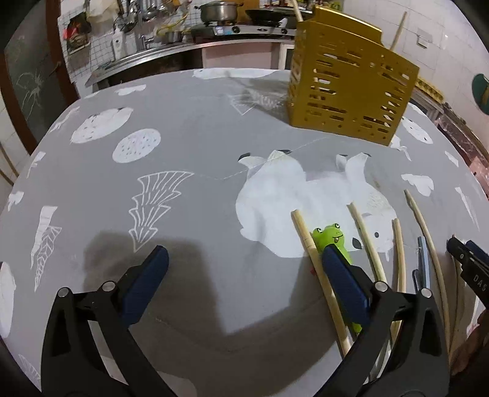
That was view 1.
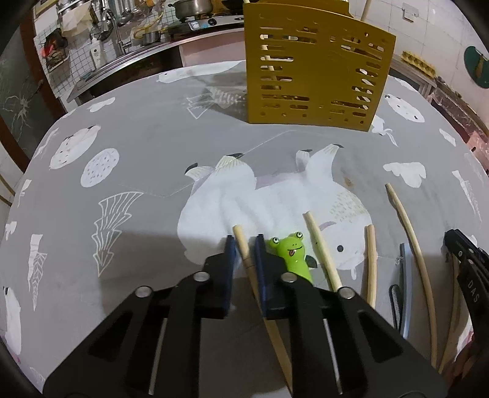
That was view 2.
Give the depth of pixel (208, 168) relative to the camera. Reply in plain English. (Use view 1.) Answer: The camera is 0.164 m from pixel (208, 168).
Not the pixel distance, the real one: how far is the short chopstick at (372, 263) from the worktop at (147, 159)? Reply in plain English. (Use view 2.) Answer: Roughly 0.216 m.
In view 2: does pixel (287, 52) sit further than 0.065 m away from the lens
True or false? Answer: True.
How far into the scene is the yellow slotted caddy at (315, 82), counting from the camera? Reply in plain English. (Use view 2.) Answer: Its depth is about 0.150 m.
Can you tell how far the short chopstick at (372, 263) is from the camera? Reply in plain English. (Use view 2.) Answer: It's 0.103 m away.
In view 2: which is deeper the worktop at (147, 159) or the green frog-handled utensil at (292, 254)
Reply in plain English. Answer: The worktop is deeper.
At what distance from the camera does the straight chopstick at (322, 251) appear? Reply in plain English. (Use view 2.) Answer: 0.113 m.
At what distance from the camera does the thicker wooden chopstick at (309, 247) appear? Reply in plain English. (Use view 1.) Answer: 0.119 m, roughly.
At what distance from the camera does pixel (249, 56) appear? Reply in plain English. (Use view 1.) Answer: Pixel (249, 56) sits about 0.980 m away.
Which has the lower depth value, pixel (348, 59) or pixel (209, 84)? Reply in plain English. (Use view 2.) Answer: That's pixel (348, 59).
